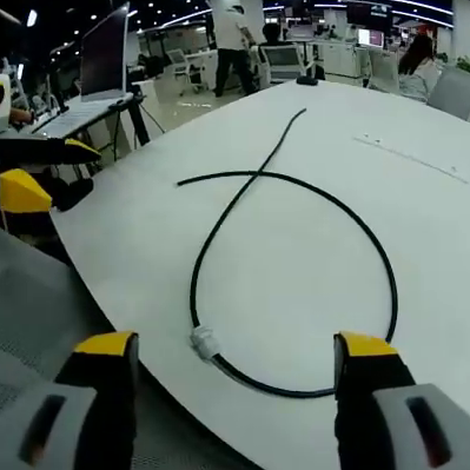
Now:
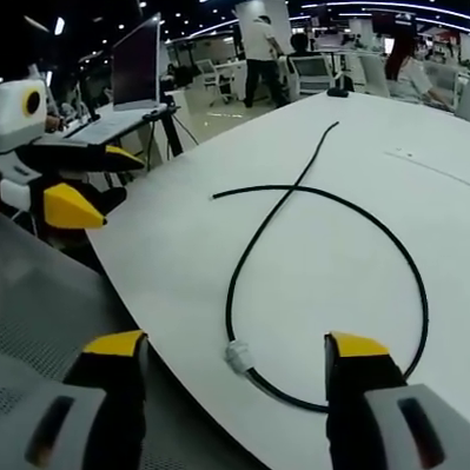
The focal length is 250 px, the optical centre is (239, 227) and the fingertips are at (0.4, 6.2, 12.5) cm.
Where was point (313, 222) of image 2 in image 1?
[279, 207]
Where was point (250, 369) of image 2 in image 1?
[216, 355]
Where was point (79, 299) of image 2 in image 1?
[52, 293]
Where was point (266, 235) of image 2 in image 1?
[230, 220]
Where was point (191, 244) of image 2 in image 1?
[155, 231]
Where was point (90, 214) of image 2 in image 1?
[40, 196]
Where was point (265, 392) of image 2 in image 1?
[232, 378]
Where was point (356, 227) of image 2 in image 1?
[322, 212]
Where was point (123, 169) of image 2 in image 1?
[86, 160]
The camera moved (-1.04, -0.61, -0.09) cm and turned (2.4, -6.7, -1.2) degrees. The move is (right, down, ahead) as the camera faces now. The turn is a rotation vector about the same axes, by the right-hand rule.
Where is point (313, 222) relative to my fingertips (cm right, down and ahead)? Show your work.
Match in image 1: (279, 207)
Lens distortion: small
Corrected for the turn = (279, 207) rotated by (-2.4, 6.7, 1.2) degrees = (310, 218)
Shift in y = 218 − 222 = -4 px, too small to triangulate
Estimated depth ≈ 35.6 cm
Right of the camera ≈ 11.0 cm
Down from the camera ≈ -0.8 cm
From the fingertips = (right, down, depth) − fingertips = (11.0, -0.8, 35.6) − (0.4, 6.2, 12.5) = (10.6, -7.0, 23.1) cm
Between the fingers? no
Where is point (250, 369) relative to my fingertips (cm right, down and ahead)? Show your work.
Match in image 1: (216, 355)
Lens distortion: too large to triangulate
Estimated depth ≈ 20.9 cm
Right of the camera ≈ 1.1 cm
Down from the camera ≈ 13.5 cm
From the fingertips = (right, down, depth) − fingertips = (1.1, 13.5, 20.9) − (0.4, 6.2, 12.5) = (0.7, 7.3, 8.4) cm
Between the fingers? no
